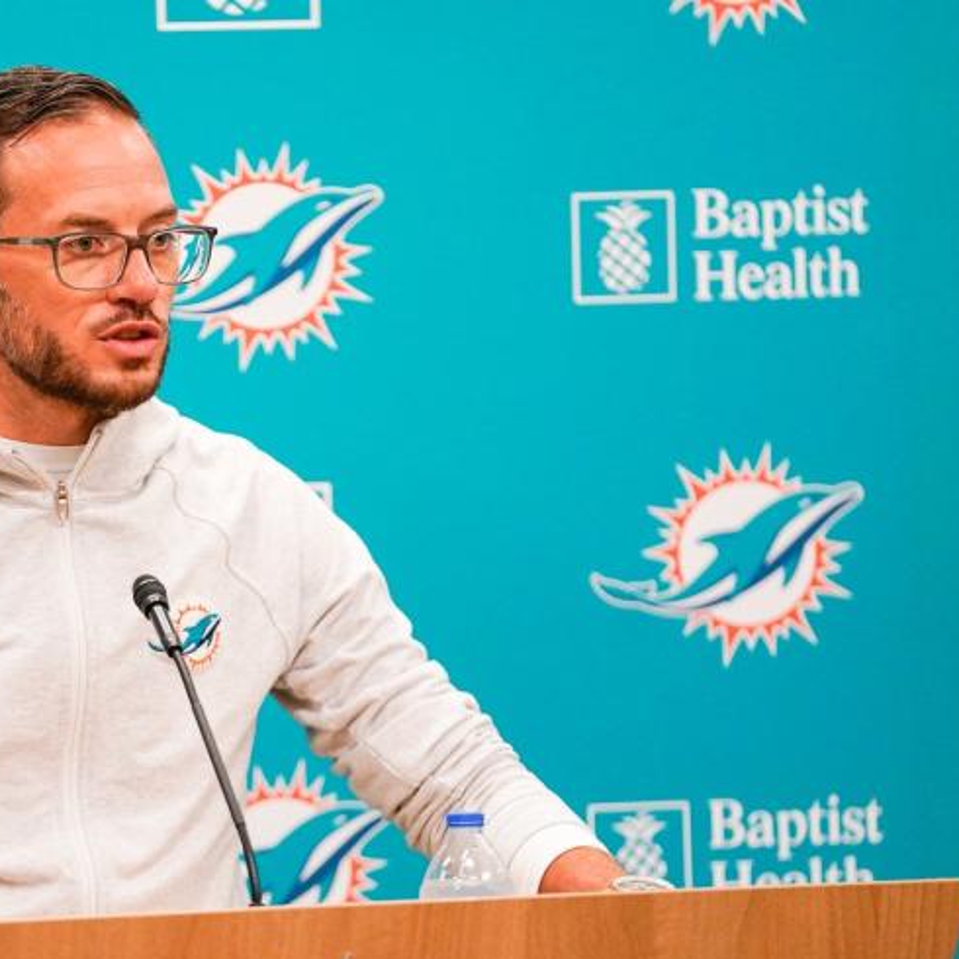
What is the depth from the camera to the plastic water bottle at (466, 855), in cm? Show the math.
Edges: (420, 887), (512, 887)
Physical size across the view ≈ 10.5 cm
Apparent size = 512 − 420 = 92 px
Focal length ≈ 4300 px
Depth = focal length × physical size / apparent size = 4300 × 10.5 / 92 = 490.8 cm
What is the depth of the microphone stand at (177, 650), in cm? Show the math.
Edges: (141, 575), (265, 895)
Physical size across the view ≈ 33.3 cm
Apparent size = √((265 − 141)² + (895 − 575)²) = 343 px
Depth = focal length × physical size / apparent size = 4300 × 33.3 / 343 = 417.5 cm
